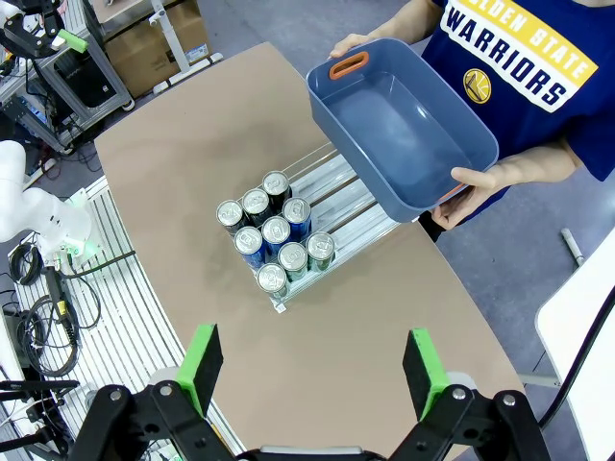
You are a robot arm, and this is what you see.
In reality, the blue beverage can near column 276, row 228 is 46 millimetres wide.
